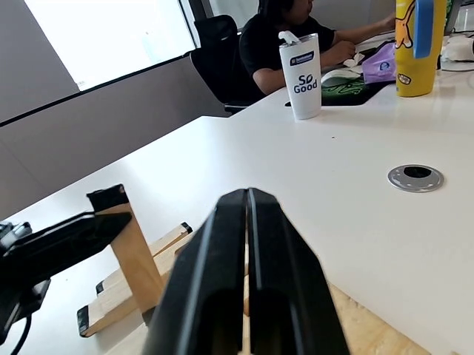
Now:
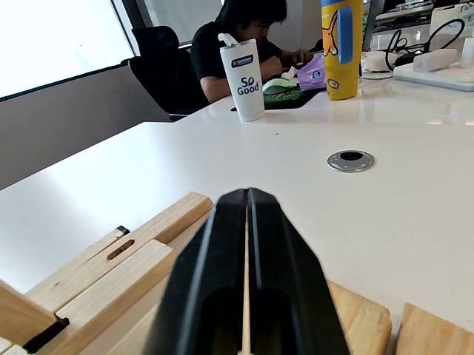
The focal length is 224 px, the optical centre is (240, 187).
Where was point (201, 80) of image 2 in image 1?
[254, 74]
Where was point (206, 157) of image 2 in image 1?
[258, 159]
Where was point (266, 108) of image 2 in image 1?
[323, 104]
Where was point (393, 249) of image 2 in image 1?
[449, 288]
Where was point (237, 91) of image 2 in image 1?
[293, 89]
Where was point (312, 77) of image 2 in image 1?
[380, 69]
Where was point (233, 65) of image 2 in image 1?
[292, 63]
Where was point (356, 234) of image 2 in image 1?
[411, 266]
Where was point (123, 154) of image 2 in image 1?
[184, 149]
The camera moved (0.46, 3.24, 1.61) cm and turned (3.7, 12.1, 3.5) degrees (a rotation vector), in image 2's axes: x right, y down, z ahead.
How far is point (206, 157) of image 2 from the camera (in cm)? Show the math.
Match in image 1: (258, 159)
Lens distortion: small
Corrected for the turn = (258, 159) rotated by (-3.7, -12.1, -3.5) degrees = (209, 174)
Disparity in y = 174 - 157 = 17 px
Pixels from centre = 174 - 187 = -13 px
Depth = (focal length * move down - pixels from centre * move ahead) / disparity = (224 * 3.24 - (-13) * 1.61) / 17 = (725.76 - (-20.93)) / 17 = 746.69 / 17 = 43.9 cm
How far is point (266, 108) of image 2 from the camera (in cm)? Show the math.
Match in image 1: (323, 104)
Lens distortion: small
Corrected for the turn = (323, 104) rotated by (-3.7, -12.1, -3.5) degrees = (267, 121)
Disparity in y = 121 - 108 = 13 px
Pixels from centre = 121 - 187 = -66 px
Depth = (focal length * move down - pixels from centre * move ahead) / disparity = (224 * 3.24 - (-66) * 1.61) / 13 = (725.76 - (-106.26)) / 13 = 832.02 / 13 = 64.0 cm
